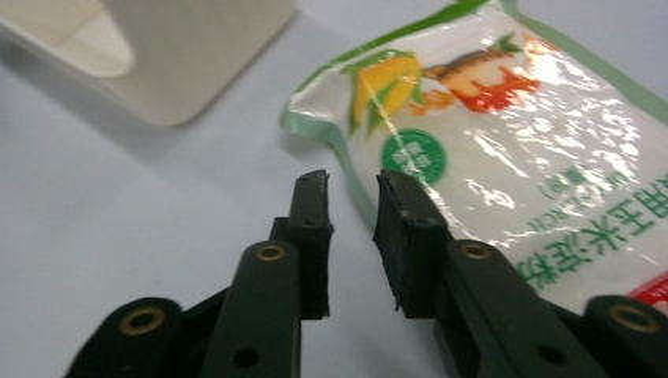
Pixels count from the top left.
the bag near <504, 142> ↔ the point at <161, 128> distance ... 186 mm.
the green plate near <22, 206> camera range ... Not found.
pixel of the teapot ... Not in frame.
